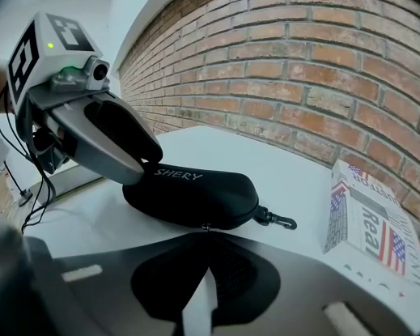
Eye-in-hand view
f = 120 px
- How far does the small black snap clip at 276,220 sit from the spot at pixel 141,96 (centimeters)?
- I'd say 138.2 centimeters.
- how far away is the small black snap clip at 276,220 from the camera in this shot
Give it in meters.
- The depth is 0.131 meters.
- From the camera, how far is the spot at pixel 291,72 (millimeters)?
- It's 235 millimeters away.
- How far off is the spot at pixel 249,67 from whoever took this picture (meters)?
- Maybe 0.306 meters.
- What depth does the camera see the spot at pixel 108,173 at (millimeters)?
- 84 millimeters.
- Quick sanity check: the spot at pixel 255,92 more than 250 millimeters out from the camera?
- yes
